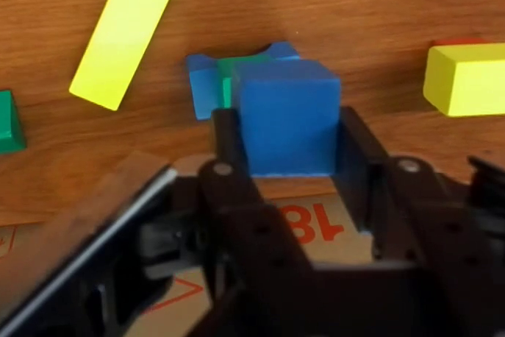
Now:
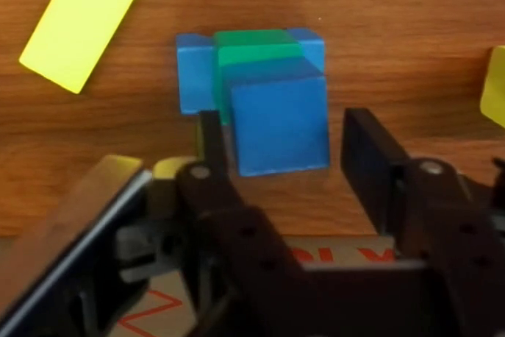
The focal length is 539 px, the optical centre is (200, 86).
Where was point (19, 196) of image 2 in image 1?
[77, 189]
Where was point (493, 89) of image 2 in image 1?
[430, 81]
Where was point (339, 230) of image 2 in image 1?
[327, 190]
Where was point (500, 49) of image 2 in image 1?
[434, 50]
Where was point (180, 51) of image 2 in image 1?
[192, 75]
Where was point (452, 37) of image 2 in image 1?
[402, 36]
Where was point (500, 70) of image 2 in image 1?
[433, 67]
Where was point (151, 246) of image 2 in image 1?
on the gripper
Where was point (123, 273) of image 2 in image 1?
on the gripper
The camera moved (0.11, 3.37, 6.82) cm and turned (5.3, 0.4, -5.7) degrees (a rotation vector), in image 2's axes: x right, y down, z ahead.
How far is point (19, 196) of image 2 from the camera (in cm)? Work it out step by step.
In image 1: (77, 189)
Lens distortion: small
With the camera's turn undone = (77, 189) rotated by (-5.3, -0.4, 5.7) degrees = (58, 229)
Parallax in x = 58 - 19 = 39 px
Pixels from centre = 58 - 200 = -142 px
Depth = (focal length · move right - pixels from centre · move ahead) / parallax = (539 · 0.11 - (-142) · 6.82) / 39 = (59.29 - (-968.44)) / 39 = 1027.73 / 39 = 26.4 cm
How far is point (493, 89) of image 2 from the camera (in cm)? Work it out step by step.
In image 1: (430, 81)
Lens distortion: small
With the camera's turn undone = (430, 81) rotated by (-5.3, -0.4, 5.7) degrees = (424, 154)
Parallax in x = 424 - 493 = -69 px
Pixels from centre = 424 - 200 = 224 px
Depth = (focal length · move right - pixels from centre · move ahead) / parallax = (539 · 0.11 - 224 · 6.82) / (-69) = (59.29 - 1527.68) / (-69) = -1468.39 / (-69) = 21.3 cm
